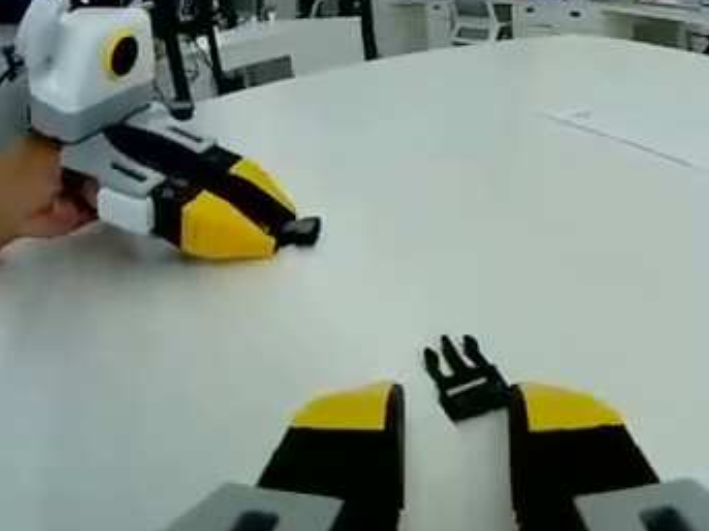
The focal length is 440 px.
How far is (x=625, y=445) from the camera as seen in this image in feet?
0.25

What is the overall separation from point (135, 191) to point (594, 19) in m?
2.78

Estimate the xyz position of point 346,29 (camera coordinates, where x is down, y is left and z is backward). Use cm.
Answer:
(-112.4, 8.6, -189.6)

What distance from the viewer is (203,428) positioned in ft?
0.48

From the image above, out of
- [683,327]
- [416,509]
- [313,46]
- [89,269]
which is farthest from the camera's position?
[313,46]

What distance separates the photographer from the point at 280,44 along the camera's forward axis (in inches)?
73.12

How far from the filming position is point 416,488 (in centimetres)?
11.5

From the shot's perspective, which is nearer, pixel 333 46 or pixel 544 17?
pixel 333 46

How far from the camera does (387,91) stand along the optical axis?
1.560 feet

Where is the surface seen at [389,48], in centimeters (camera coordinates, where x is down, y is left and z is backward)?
(-235.3, -30.5, -433.3)

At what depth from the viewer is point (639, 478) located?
64 millimetres

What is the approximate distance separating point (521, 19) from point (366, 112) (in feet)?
9.36

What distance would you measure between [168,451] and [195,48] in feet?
6.25

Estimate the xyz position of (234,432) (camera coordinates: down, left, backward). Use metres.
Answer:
(0.059, 0.044, -0.143)

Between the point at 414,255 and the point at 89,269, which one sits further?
the point at 89,269

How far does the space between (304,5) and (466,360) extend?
5601 millimetres

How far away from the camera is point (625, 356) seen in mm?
131

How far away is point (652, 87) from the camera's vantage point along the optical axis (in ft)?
1.24

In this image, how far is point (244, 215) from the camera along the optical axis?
239 mm

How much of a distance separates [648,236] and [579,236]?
0.04 m

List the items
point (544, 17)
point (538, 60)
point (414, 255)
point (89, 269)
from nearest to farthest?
1. point (414, 255)
2. point (89, 269)
3. point (538, 60)
4. point (544, 17)

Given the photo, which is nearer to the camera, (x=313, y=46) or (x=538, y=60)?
(x=538, y=60)

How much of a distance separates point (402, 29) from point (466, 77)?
4295 millimetres
